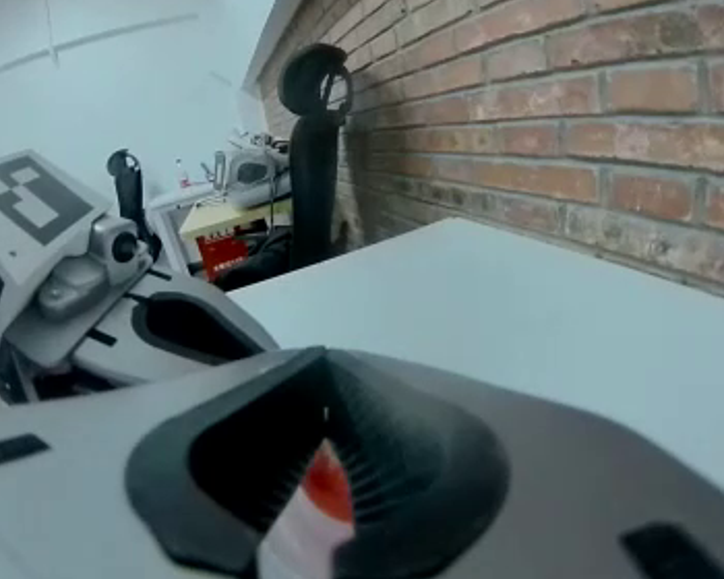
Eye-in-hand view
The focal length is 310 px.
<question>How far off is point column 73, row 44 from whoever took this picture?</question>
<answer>121.1 cm from the camera.</answer>
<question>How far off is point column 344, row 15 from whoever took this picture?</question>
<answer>61.9 cm from the camera.</answer>
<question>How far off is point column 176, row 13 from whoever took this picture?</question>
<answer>143.6 cm from the camera.</answer>
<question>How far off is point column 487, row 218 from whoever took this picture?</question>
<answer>53.1 cm from the camera.</answer>
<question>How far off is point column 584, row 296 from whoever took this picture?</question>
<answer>32.8 cm from the camera.</answer>
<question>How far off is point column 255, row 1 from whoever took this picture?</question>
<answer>80.8 cm from the camera.</answer>
